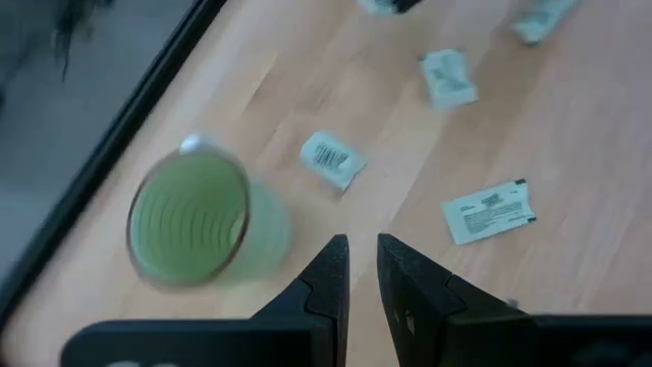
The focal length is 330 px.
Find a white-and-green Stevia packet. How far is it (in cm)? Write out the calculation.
Position in the image: (492, 210)
Opposite edges: (448, 225), (528, 200)
Size in pixels = √((528 − 448)² + (225 − 200)²) = 84 px
True size ≈ 5.9 cm
Distance = focal length × true size ÷ size in pixels = 330 × 5.9 ÷ 84 = 23.2 cm
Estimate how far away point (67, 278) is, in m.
0.340
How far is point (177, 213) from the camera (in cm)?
24.0
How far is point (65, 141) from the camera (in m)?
1.555
